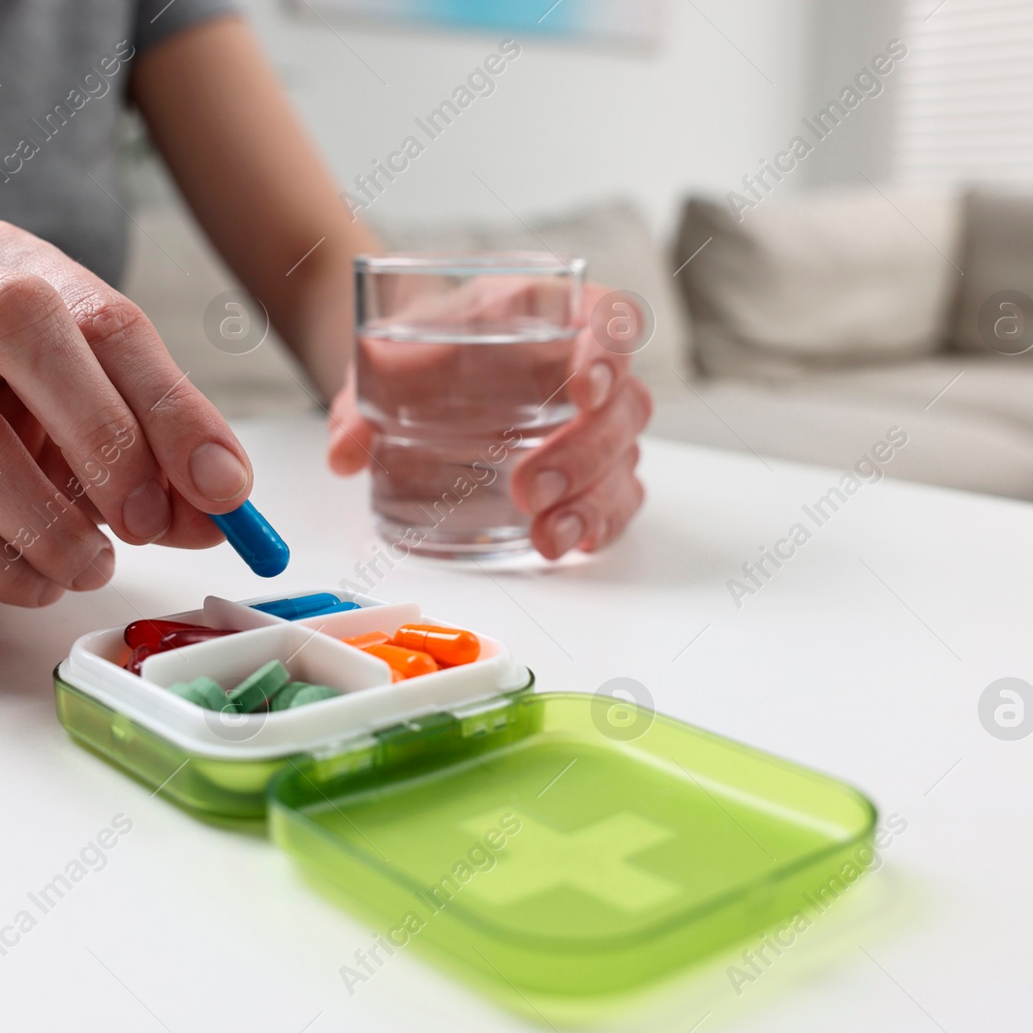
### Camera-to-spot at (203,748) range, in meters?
About 0.253 meters

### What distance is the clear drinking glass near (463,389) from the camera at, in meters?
About 0.395 meters

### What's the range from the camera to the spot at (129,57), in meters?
About 0.592 meters

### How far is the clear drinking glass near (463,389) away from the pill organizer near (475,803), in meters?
About 0.163 meters

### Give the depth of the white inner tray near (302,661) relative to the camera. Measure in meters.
About 0.289 meters

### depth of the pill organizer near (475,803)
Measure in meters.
About 0.252 meters

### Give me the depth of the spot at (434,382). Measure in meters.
About 0.396 meters

